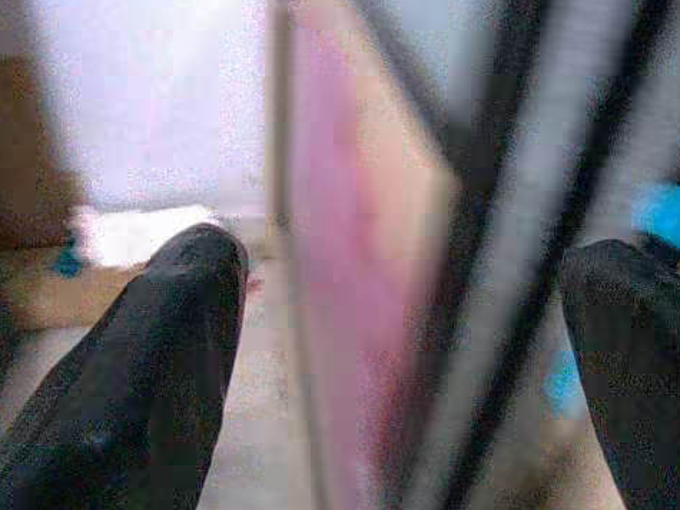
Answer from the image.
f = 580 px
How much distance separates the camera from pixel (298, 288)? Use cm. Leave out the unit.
93.5
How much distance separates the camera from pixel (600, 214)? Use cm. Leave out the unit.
22.6
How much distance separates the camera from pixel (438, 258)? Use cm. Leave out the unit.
29.3
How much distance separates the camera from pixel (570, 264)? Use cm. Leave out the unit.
9.9
